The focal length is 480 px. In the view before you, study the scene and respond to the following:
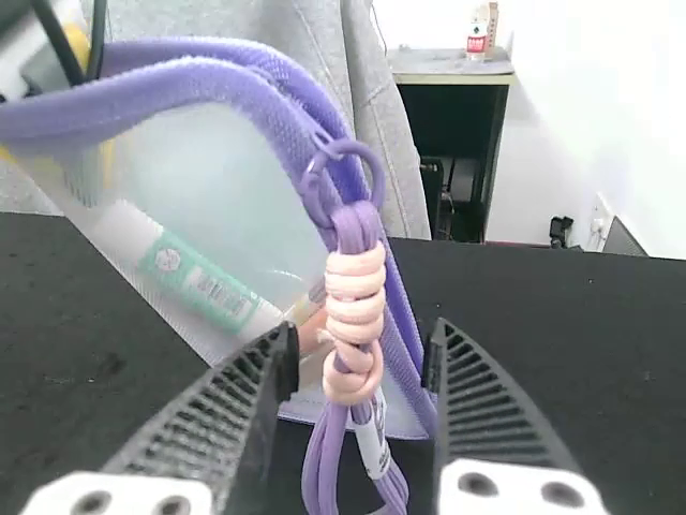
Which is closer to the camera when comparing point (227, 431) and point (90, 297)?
point (227, 431)

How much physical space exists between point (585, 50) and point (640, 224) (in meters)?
0.579

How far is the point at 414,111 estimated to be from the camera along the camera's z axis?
161.3cm

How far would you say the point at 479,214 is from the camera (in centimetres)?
175.3

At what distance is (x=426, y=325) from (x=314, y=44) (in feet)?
1.079

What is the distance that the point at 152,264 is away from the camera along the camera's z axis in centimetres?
18.7

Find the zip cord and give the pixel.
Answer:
(351,289)

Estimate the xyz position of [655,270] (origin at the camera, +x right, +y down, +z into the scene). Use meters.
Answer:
(0.257, 0.011, 0.410)

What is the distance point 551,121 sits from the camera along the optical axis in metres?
1.578

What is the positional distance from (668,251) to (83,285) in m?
1.118

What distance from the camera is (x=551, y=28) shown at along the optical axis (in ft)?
4.793

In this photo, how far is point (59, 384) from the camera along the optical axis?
0.311 meters

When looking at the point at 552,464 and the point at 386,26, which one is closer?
the point at 552,464

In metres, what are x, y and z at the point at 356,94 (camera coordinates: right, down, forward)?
(0.005, -0.183, 0.542)

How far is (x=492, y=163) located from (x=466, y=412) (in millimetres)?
1652

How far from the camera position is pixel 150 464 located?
84 millimetres

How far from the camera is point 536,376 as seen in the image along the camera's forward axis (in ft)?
1.016

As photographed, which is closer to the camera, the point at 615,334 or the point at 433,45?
the point at 615,334
